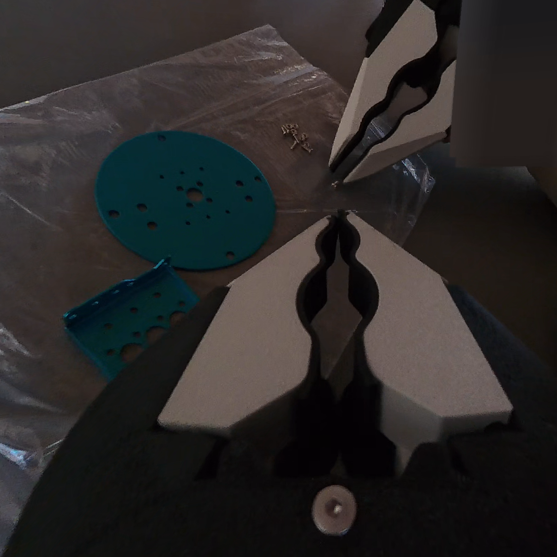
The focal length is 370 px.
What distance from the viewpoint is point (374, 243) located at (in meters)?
0.109

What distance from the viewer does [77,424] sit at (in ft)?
0.243

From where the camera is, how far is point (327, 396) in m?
0.166

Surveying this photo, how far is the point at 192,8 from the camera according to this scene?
0.250 meters

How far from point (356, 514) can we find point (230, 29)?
292mm

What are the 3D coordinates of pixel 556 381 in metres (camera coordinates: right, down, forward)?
(0.054, 0.020, 0.065)

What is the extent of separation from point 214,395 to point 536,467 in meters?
0.056

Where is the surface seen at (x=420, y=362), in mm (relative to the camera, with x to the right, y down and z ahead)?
(29, 17, 73)

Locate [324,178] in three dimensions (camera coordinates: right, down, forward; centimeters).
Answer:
(3.0, -6.2, 22.4)

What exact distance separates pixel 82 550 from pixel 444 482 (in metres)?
0.050

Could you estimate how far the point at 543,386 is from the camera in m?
0.064

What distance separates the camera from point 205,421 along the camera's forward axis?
0.229ft

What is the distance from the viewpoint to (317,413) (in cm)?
16.2

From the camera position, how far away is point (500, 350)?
72 millimetres

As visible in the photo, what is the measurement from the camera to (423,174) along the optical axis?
0.848ft
